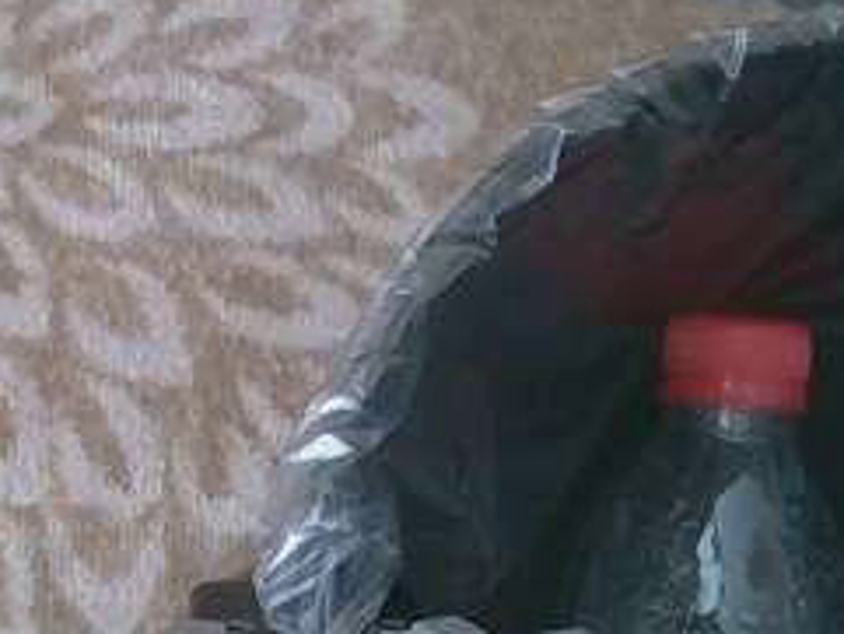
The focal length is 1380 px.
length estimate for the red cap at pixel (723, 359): 26 mm.
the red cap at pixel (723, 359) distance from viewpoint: 242 mm.
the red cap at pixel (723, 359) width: 16 mm.
